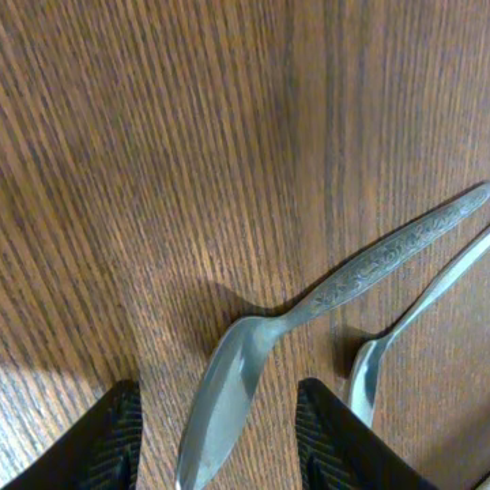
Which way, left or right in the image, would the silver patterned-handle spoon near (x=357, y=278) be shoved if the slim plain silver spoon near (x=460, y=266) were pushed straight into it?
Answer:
Left.
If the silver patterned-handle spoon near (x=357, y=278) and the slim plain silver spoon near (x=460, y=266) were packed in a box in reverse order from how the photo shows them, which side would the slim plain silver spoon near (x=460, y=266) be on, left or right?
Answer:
Left.
